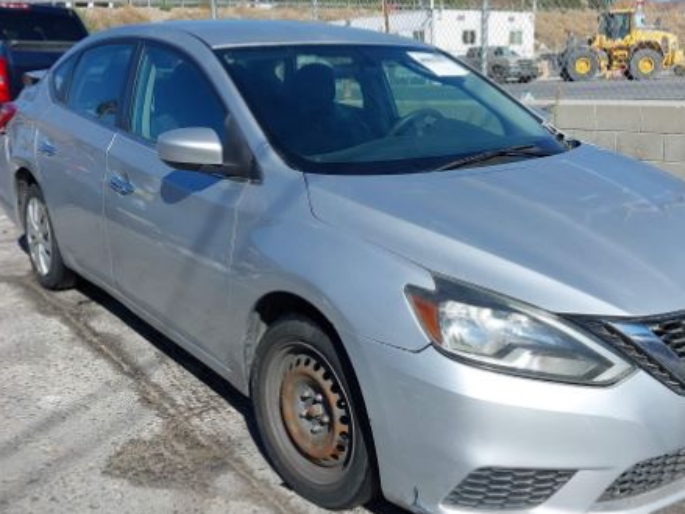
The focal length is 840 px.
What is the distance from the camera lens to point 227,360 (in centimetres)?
333

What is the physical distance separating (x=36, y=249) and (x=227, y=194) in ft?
9.01

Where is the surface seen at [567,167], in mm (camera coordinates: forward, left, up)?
(3337, -902, 357)

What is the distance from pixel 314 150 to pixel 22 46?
625 centimetres

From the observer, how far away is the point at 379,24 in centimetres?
1432

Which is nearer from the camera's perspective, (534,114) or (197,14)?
(534,114)

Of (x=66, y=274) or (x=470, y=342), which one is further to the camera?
(x=66, y=274)

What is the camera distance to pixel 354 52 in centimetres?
395

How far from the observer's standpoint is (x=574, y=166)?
11.1 feet

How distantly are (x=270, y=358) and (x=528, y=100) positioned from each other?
489cm

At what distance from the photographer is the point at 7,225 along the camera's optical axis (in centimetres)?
758

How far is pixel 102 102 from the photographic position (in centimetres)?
441

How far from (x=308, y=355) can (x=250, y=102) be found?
1071mm

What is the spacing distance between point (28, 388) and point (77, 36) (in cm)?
675

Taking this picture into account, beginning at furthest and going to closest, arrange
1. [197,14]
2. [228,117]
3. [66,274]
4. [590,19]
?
[197,14] → [590,19] → [66,274] → [228,117]

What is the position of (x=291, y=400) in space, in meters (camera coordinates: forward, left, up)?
(3.02, 0.18, -0.52)

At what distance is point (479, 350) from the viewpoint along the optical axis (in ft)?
7.70

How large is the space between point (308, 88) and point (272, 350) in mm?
1178

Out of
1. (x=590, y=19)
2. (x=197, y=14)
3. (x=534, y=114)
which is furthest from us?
(x=197, y=14)

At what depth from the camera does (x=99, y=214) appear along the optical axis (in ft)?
13.9

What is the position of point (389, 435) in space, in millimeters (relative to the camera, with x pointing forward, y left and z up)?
(2492, -140, -532)

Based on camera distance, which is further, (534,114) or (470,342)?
(534,114)

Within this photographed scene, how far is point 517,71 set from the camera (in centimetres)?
2683
